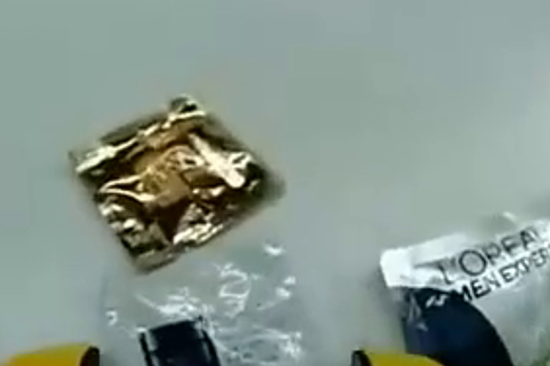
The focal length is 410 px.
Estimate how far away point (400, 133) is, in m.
0.178
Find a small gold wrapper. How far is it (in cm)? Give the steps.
Location: (168, 178)
Edges: (105, 217), (236, 140)
Size in pixels = sqrt((236 - 105)^2 + (217 - 140)^2) = 152 px
Actual size: about 6.2 cm
Depth = focal length * actual size / size in pixels = 410 * 6.2 / 152 = 16.7 cm
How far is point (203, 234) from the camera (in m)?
0.149
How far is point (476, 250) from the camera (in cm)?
14.1
